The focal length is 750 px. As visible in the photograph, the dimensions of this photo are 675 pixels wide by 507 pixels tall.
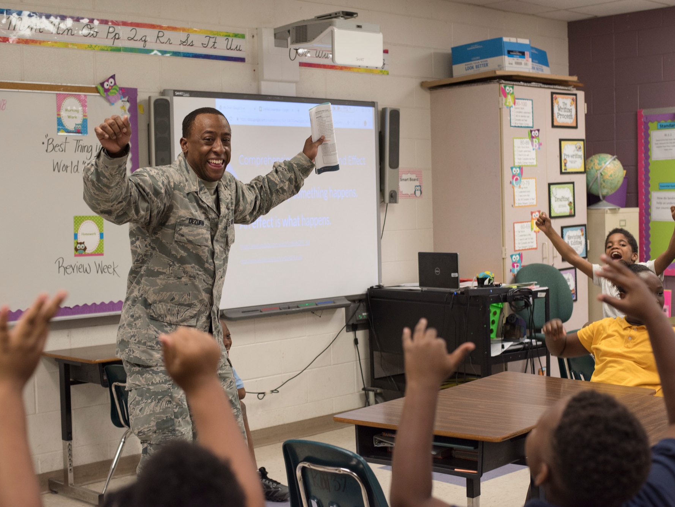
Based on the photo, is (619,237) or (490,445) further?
(619,237)

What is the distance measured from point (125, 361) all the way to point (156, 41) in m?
2.41

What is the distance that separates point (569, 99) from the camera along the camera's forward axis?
556 cm

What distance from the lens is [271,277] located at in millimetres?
4547

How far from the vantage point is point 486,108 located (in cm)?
515

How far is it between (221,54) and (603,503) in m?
3.84

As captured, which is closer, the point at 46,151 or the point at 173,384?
the point at 173,384

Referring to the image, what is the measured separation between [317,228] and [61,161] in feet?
5.41

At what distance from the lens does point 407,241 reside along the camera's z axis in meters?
5.34

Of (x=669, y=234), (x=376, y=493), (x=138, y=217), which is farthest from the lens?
(x=669, y=234)

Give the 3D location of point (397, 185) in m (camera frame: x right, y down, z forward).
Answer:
(0.42, -0.47, 5.18)

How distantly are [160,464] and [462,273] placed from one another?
4730 mm

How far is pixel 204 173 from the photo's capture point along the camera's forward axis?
2.39 metres

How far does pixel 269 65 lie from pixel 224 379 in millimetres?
2680

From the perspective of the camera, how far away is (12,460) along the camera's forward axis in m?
0.83

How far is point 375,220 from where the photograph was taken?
200 inches

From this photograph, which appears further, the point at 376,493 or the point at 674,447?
the point at 376,493

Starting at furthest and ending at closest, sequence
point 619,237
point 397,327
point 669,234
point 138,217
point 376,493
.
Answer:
point 669,234 > point 397,327 > point 619,237 > point 138,217 > point 376,493

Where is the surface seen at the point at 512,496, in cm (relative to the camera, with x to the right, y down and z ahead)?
(83, 116, 359)

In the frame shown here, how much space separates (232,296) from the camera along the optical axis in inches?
172

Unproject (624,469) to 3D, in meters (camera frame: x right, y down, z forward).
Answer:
(0.37, 0.28, 0.97)

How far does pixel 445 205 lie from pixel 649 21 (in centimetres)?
236

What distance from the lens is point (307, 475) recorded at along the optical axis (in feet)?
6.65
